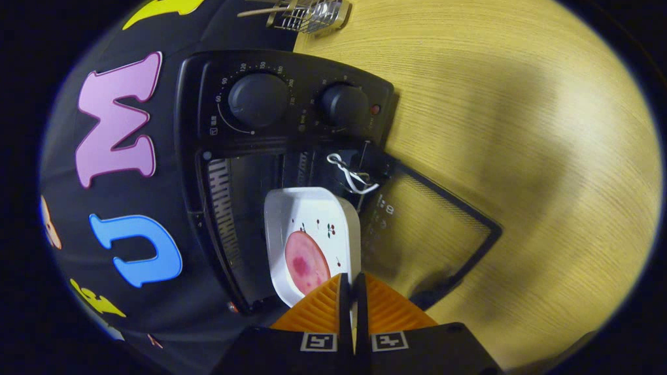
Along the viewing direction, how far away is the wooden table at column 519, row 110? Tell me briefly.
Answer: 11.3 cm, roughly.
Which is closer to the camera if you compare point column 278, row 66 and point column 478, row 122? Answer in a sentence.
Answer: It looks like point column 278, row 66 is nearer.
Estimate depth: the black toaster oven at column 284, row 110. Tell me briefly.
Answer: Depth: 12.3 cm.
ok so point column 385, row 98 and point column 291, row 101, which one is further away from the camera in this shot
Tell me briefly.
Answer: Farther: point column 385, row 98
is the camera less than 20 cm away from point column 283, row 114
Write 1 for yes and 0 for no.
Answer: 1
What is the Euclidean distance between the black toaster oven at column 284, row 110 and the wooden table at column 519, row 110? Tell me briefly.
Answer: Somewhere around 18.2 cm.
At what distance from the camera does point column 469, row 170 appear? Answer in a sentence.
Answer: I'd say 16.1 cm.
